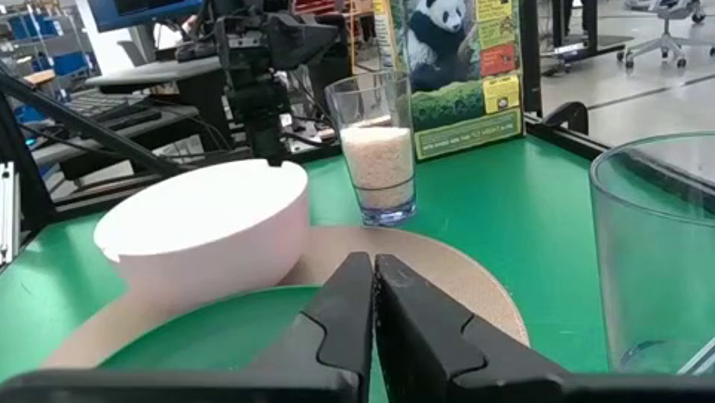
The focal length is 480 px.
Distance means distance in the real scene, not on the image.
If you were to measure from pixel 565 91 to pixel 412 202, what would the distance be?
387.6 centimetres

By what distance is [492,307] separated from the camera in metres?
0.363

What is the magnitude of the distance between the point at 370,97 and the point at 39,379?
18.08 inches

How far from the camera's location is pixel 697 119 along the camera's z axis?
3011 mm

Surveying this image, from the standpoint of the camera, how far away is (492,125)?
654mm

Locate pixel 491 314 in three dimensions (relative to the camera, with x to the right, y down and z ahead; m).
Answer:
(0.096, 0.082, 0.356)

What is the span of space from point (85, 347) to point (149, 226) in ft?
0.397

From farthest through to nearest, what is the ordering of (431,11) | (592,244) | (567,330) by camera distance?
(431,11) > (592,244) > (567,330)

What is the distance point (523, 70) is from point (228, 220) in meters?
0.437

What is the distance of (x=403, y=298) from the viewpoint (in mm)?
82

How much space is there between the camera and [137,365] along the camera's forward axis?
0.329m

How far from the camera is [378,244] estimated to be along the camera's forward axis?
1.579ft

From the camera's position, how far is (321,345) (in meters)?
0.065

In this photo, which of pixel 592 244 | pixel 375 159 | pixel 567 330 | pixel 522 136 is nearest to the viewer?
pixel 567 330

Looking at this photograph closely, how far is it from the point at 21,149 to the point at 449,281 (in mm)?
660

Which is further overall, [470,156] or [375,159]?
[470,156]

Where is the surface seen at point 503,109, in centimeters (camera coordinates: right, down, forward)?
(19.2, -12.2, 64.6)

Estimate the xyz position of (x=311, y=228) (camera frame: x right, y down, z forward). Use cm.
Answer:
(-5.2, 3.0, 54.1)

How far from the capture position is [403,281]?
89mm

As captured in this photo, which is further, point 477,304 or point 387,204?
point 387,204

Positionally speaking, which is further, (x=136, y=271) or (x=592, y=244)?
(x=592, y=244)

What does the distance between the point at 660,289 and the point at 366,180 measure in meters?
0.342

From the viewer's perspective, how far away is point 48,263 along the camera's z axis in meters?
0.585
